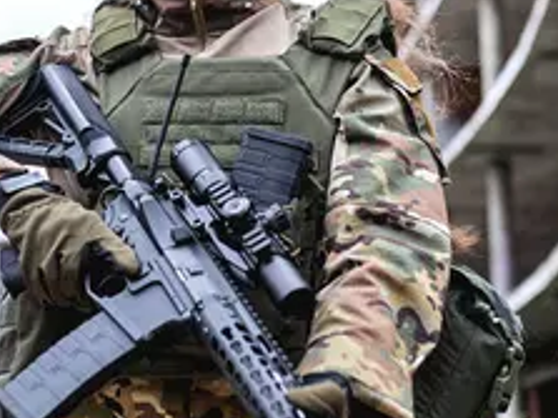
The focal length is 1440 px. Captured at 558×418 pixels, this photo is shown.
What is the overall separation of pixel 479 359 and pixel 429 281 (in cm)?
21

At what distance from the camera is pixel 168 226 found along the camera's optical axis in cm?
222

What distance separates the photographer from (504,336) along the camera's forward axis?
2.31 meters

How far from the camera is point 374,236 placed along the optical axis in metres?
2.15

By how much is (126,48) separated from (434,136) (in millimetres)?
562

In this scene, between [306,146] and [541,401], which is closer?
[306,146]

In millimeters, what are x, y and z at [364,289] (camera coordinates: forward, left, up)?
(2067, -120, -113)

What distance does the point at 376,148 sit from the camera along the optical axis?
2276 millimetres

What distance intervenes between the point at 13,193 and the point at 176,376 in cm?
39

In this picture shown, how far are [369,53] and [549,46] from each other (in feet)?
49.6

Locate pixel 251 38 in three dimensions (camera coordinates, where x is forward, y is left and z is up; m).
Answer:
(2.50, 0.05, 0.30)

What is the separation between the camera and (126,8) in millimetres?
2571

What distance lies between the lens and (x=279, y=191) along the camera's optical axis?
224 centimetres

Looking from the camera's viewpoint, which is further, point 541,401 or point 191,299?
point 541,401

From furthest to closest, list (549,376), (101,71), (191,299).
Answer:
(549,376) > (101,71) > (191,299)

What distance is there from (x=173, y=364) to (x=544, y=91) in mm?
17266

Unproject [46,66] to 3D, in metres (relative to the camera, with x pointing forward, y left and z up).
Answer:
(2.52, 0.41, 0.25)

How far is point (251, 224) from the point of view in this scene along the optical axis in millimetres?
2145

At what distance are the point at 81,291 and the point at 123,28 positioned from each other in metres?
0.57

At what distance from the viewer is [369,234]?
2.16 metres

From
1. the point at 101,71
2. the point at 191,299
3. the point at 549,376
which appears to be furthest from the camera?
the point at 549,376

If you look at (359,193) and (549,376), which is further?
(549,376)

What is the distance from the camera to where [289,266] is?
6.92 feet
